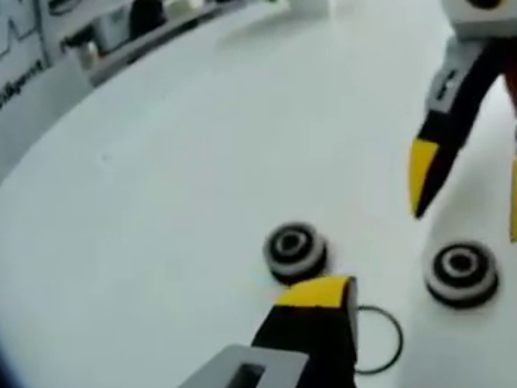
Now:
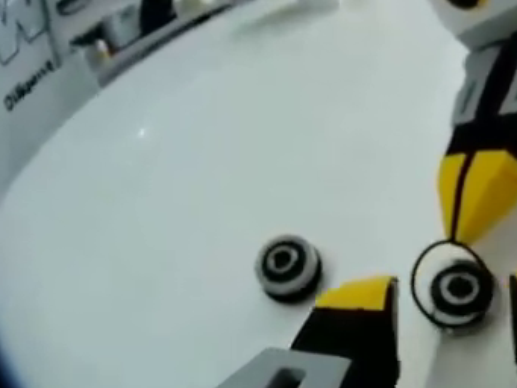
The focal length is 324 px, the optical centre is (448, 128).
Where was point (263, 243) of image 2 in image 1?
[270, 228]
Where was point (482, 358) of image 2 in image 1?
[483, 332]
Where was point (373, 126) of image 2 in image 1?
[370, 126]
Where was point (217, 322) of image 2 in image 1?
[224, 306]
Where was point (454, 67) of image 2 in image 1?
hidden
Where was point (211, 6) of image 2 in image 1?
[200, 12]
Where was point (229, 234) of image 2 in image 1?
[234, 224]
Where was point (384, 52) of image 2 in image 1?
[377, 59]
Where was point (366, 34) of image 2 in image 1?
[358, 41]
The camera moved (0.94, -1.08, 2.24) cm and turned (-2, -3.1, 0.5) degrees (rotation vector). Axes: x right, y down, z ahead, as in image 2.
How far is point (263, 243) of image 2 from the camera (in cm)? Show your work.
In image 1: (270, 228)
Lens distortion: too large to triangulate
Depth ≈ 19.1 cm
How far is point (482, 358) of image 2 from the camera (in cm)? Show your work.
In image 1: (483, 332)
Lens distortion: too large to triangulate
Depth ≈ 13.3 cm
